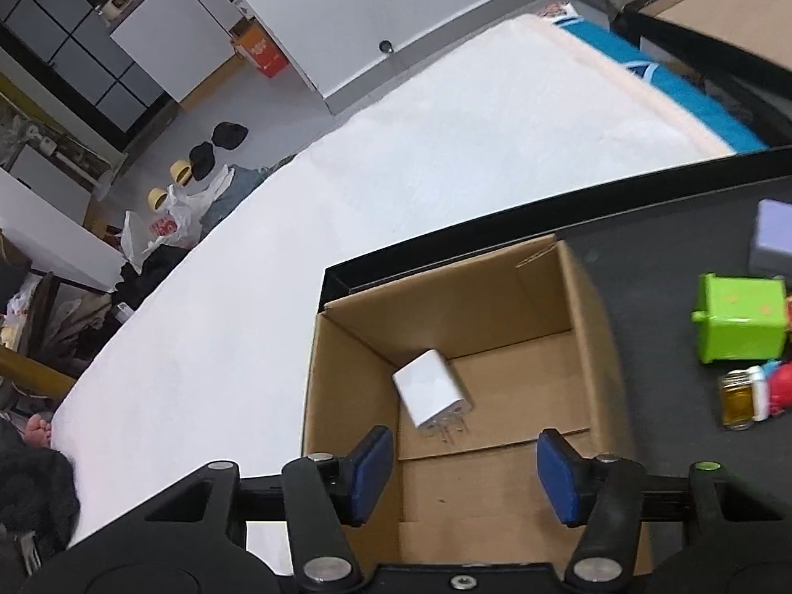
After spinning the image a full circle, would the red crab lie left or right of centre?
Right.
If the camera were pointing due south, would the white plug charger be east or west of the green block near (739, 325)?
East.
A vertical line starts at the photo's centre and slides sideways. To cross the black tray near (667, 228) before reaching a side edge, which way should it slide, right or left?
Right.
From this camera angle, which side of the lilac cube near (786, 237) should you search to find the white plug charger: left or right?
Left.
